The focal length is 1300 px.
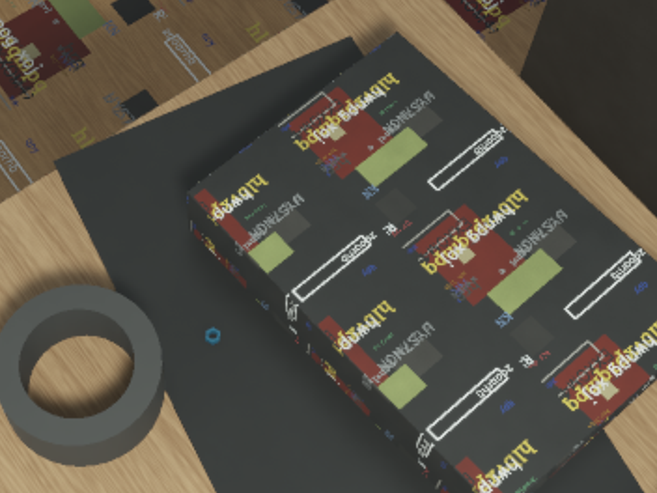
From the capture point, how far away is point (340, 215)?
0.885 metres

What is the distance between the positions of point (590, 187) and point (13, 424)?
0.448m

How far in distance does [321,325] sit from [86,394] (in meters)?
0.171

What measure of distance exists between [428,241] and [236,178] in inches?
5.36

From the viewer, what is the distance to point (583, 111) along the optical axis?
56.43 inches

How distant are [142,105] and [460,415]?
1.175 meters

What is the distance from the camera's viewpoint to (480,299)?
0.865 metres

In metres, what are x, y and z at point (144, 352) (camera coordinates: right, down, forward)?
(-0.120, 0.069, 0.843)

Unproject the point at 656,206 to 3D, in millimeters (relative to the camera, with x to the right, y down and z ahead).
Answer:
(341, -42, 1423)

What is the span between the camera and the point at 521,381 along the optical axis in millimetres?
843

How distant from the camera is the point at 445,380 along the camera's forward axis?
2.754ft

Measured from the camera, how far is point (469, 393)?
2.746 feet

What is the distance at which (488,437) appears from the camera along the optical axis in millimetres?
825

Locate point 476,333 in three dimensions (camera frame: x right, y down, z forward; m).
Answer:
(0.094, 0.056, 0.855)

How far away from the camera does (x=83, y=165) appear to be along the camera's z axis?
3.128 feet

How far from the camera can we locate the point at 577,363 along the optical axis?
2.792 ft
